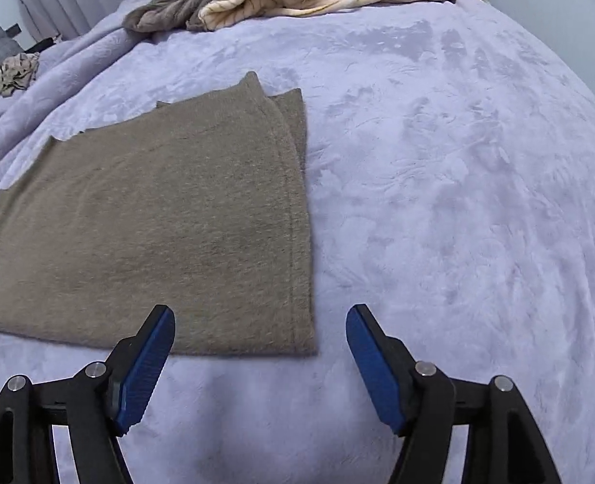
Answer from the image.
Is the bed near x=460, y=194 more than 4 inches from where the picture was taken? yes
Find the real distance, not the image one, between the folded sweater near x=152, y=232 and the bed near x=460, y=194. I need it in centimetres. Best guess: 25 centimetres.
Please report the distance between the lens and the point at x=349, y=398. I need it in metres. 0.14 metres, roughly.
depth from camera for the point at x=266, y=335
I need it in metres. Depth: 0.16 metres.
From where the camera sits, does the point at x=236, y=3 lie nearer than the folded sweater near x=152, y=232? no
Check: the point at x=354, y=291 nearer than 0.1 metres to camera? no
